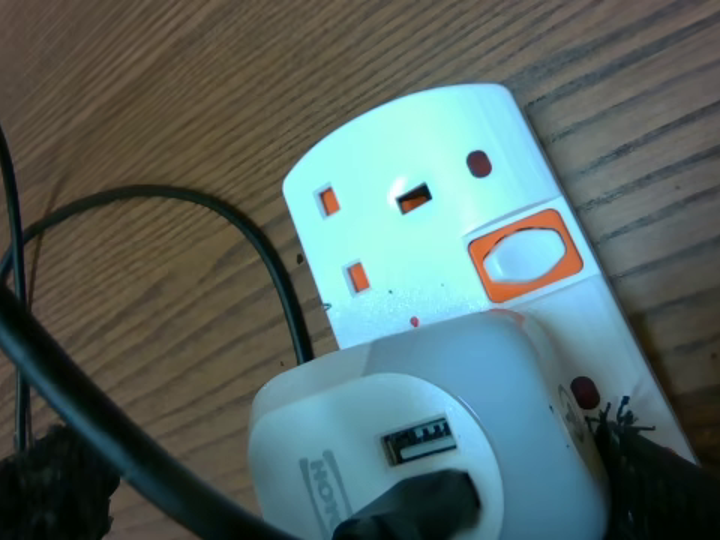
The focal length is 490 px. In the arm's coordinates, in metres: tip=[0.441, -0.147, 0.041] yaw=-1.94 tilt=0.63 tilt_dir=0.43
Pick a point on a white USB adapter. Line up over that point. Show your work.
White USB adapter: at (375, 428)
Spot straight below the gripper: (354, 446)
Gap right in the picture: about 0.007 m
Gap up in the picture: about 0.006 m
Picture right, in the arm's axes = (cos(yaw), sin(yaw)) = (cos(-1.94), sin(-1.94)) = (-0.361, -0.933)
Picture up, in the arm's axes = (-sin(yaw), cos(yaw)) = (0.933, -0.361)
Move = gap right * picture right + gap up * picture up = 0.007 * (-0.361, -0.933) + 0.006 * (0.933, -0.361) = (0.003, -0.009) m
Target = tip + move = (0.441, -0.147) + (0.003, -0.009) = (0.444, -0.156) m
Distance to move = sqrt(0.003^2 + (-0.009)^2) = 0.009 m
Already lined up (within 0.02 m)? 0.009 < 0.02, so yes
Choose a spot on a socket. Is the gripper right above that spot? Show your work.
Socket: at (420, 167)
Spot straight below the gripper: (354, 446)
Gap right in the picture: about 0.003 m
Gap up in the picture: about 0.059 m
Picture right, in the arm's axes = (cos(yaw), sin(yaw)) = (cos(-1.94), sin(-1.94)) = (-0.361, -0.933)
Picture up, in the arm's axes = (-sin(yaw), cos(yaw)) = (0.933, -0.361)
Move = gap right * picture right + gap up * picture up = 0.003 * (-0.361, -0.933) + 0.059 * (0.933, -0.361) = (0.054, -0.024) m
Target = tip + move = (0.441, -0.147) + (0.054, -0.024) = (0.495, -0.171) m
Distance to move = sqrt(0.054^2 + (-0.024)^2) = 0.059 m
Lined up (within 0.02 m)? 0.059 >= 0.02, so no
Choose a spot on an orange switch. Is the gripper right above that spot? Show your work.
Orange switch: at (525, 255)
Spot straight below the gripper: (354, 446)
Gap right in the picture: about 0.027 m
Gap up in the picture: about 0.037 m
Picture right, in the arm's axes = (cos(yaw), sin(yaw)) = (cos(-1.94), sin(-1.94)) = (-0.361, -0.933)
Picture up, in the arm's axes = (-sin(yaw), cos(yaw)) = (0.933, -0.361)
Move = gap right * picture right + gap up * picture up = 0.027 * (-0.361, -0.933) + 0.037 * (0.933, -0.361) = (0.025, -0.039) m
Target = tip + move = (0.441, -0.147) + (0.025, -0.039) = (0.466, -0.186) m
Distance to move = sqrt(0.025^2 + (-0.039)^2) = 0.046 m
Lined up (within 0.02 m)? 0.046 >= 0.02, so no
